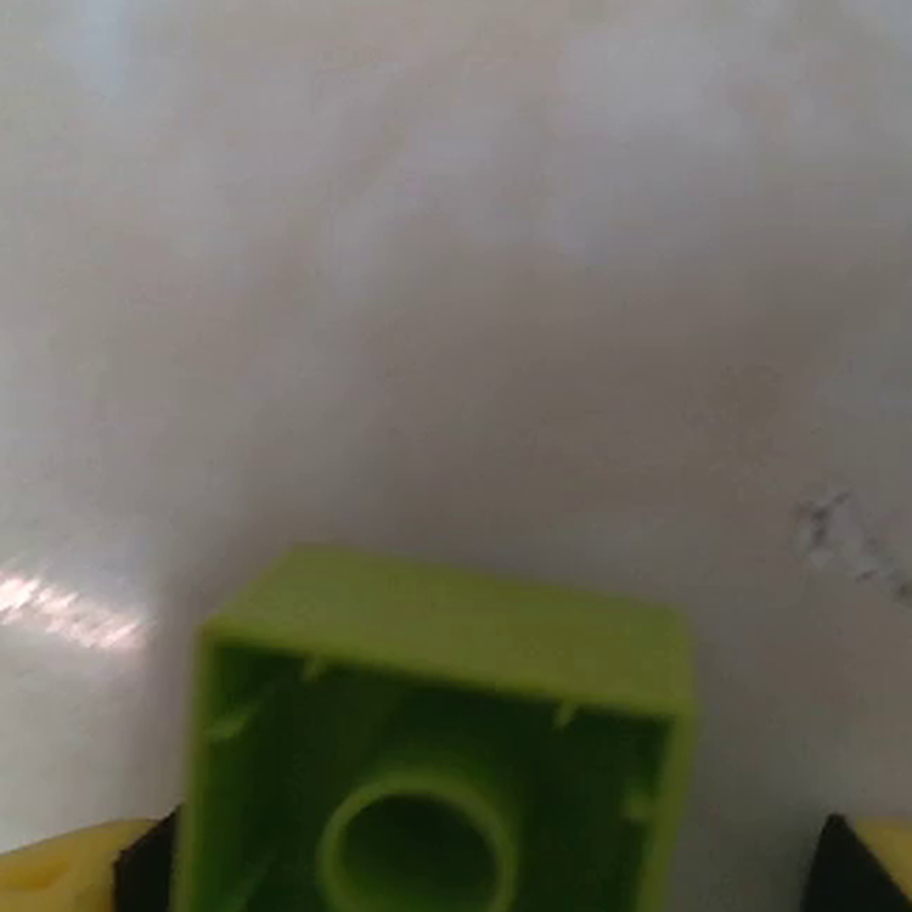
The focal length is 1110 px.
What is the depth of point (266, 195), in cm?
8.8
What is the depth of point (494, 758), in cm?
8.1
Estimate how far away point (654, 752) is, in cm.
7.4
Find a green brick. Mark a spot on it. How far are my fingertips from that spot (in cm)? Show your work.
Where the fingertips would meet: pixel (503, 875), depth ≈ 9.3 cm
Green brick: pixel (443, 755), depth ≈ 7.7 cm
Ahead = object depth − fingertip depth = 7.7 − 9.3 = -1.6 cm
Right of the fingertips ≈ -0.4 cm
Down from the fingertips ≈ -1.4 cm
Distance = √(ahead² + right² + down²) = √((-1.6)² + (-0.4)² + (-1.4)²) = 2.2 cm
